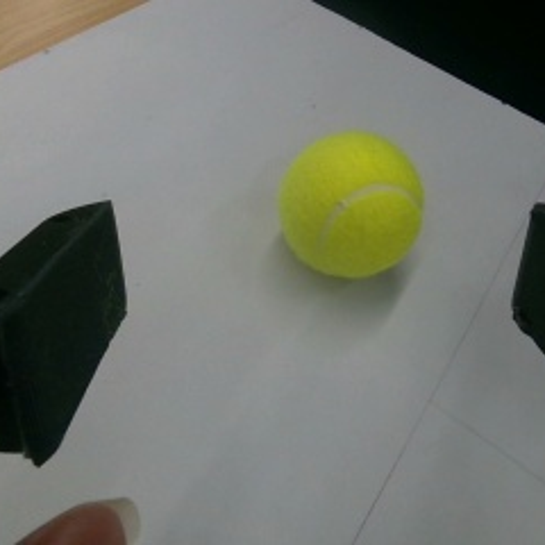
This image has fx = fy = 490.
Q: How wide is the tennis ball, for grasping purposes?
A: 6.1cm
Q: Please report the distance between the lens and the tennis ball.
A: 19.8cm
